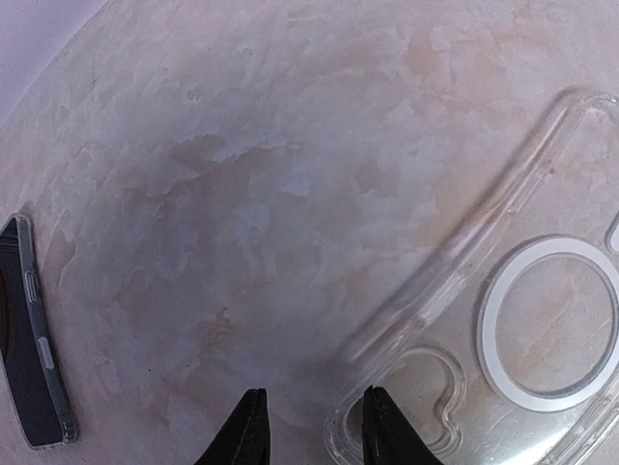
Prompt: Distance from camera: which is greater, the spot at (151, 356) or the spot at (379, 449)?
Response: The spot at (151, 356)

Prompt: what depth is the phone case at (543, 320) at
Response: Approximately 8.7 centimeters

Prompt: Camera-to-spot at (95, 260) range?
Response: Approximately 14.7 centimeters

